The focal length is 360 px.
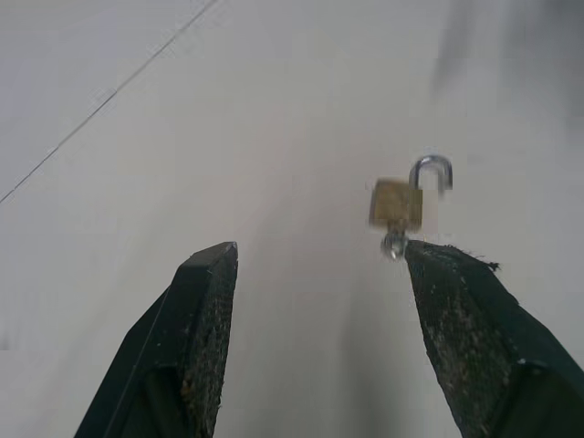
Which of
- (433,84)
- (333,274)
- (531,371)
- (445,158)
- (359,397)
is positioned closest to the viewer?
(531,371)

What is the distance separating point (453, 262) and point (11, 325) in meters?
0.189

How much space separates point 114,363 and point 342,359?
98 millimetres

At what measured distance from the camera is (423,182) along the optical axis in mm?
193

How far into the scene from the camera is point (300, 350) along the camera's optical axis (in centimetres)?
14.2

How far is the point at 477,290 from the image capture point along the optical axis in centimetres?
6.9

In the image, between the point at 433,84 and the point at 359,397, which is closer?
the point at 359,397

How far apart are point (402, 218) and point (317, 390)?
9.3 cm

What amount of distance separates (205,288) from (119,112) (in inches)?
8.62

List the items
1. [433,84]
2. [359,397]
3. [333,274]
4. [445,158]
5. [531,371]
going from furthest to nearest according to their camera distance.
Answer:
1. [433,84]
2. [445,158]
3. [333,274]
4. [359,397]
5. [531,371]

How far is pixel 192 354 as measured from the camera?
0.063 m

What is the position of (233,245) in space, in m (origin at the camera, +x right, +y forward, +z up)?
(-0.016, 0.097, -0.006)

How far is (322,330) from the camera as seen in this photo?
14.7 cm

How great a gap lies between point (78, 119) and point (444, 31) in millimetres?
275

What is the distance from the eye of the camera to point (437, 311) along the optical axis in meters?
0.081

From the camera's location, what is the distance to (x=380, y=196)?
191 millimetres

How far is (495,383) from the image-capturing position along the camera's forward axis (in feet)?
0.200

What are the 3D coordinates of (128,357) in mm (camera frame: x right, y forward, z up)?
(-28, 62, -24)

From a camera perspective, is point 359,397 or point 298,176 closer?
point 359,397

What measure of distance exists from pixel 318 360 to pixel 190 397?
86mm

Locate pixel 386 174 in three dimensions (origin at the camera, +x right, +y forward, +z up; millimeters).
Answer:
(52, 198, 26)

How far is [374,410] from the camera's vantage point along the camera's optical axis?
0.410 feet
